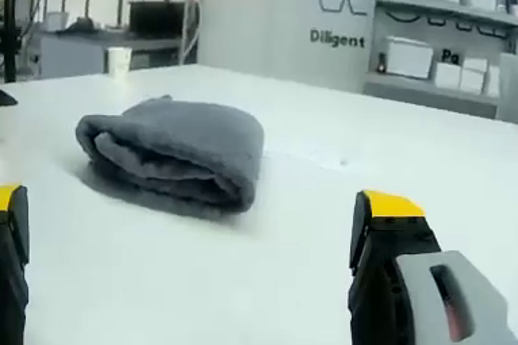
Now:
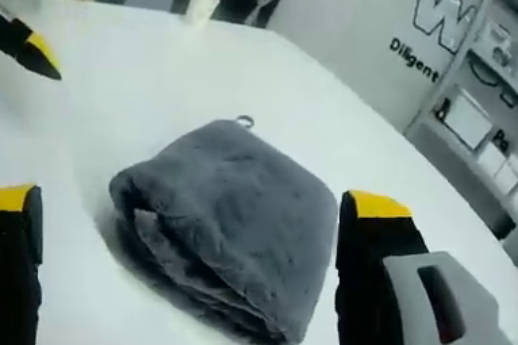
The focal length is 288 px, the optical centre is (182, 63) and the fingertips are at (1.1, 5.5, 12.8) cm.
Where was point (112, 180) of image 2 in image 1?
[76, 128]
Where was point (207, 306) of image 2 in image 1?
[171, 195]
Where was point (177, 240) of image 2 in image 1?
[126, 142]
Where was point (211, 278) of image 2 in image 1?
[158, 158]
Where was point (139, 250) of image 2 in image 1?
[108, 172]
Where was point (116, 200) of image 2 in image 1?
[83, 143]
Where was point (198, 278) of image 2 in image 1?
[149, 163]
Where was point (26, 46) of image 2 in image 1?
out of view
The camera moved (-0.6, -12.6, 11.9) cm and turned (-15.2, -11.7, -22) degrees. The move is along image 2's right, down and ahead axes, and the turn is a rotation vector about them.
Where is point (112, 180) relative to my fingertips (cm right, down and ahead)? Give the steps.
Match in image 1: (76, 128)
Lens distortion: significant, but it mostly cancels in the depth
Corrected for the turn = (76, 128) rotated by (15.2, 11.7, 22) degrees = (137, 20)
Parallax in y = 20 - 180 = -160 px
Pixels from centre = 20 - 63 = -43 px
Depth = (focal length · move down - pixels from centre · move ahead) / parallax = (288 · (-12.6) - (-43) · 11.9) / (-160) = (-3628.8 - (-511.7)) / (-160) = -3117.1 / (-160) = 19.5 cm
Right of the camera ≈ -5.1 cm
Down from the camera ≈ 8.6 cm
From the fingertips = (right, down, depth) - fingertips = (-5.1, 8.6, 19.5) - (1.1, 5.5, 12.8) = (-6.2, 3.1, 6.7) cm
Would the fingertips close on that exact spot? no
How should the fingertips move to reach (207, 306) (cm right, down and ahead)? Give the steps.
Match in image 1: (171, 195)
Lens distortion: too large to triangulate
Estimated depth ≈ 16.2 cm
Right of the camera ≈ 1.9 cm
Down from the camera ≈ 18.8 cm
From the fingertips = (right, down, depth) - fingertips = (1.9, 18.8, 16.2) - (1.1, 5.5, 12.8) = (0.8, 13.3, 3.4) cm
Would the fingertips close on that exact spot? no
